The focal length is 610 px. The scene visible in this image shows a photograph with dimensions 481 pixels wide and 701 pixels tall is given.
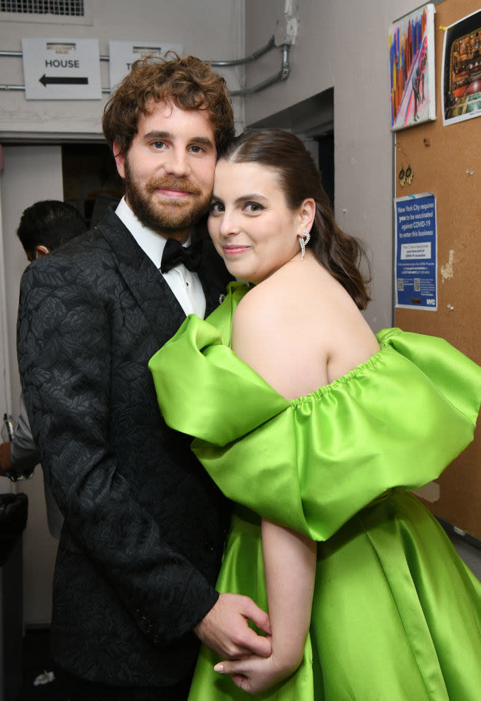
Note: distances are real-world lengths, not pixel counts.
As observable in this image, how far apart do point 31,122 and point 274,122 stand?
1175mm

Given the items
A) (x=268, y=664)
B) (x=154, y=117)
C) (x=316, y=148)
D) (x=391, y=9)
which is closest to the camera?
(x=268, y=664)

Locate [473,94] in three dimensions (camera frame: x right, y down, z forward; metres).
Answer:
(0.52, -0.57, 1.36)

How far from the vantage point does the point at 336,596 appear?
104cm

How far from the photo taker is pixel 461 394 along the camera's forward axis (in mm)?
1136

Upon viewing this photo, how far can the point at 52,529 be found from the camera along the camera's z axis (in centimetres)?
215

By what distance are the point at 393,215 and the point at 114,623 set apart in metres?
1.30

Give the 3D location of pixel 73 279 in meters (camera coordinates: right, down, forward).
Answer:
(-0.31, -0.13, 1.13)

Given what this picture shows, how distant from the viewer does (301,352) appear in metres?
1.04

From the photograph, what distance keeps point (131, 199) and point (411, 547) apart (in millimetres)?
902

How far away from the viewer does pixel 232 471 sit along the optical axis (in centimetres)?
101

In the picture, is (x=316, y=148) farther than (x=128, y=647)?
Yes

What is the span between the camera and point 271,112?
9.11 ft

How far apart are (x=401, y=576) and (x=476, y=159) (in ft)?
3.02

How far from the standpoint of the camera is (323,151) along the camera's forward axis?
9.36 feet

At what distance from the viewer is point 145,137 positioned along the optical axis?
1289 millimetres

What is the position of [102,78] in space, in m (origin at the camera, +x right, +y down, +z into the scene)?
(-0.68, -1.34, 2.98)

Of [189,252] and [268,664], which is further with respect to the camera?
[189,252]

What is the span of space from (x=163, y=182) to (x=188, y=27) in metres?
2.20

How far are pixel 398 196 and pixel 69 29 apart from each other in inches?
82.3

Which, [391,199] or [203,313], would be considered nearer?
[203,313]

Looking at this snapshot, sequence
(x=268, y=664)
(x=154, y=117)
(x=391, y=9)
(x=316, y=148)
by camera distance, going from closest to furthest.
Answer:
1. (x=268, y=664)
2. (x=154, y=117)
3. (x=391, y=9)
4. (x=316, y=148)

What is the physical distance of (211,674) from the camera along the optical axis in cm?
114
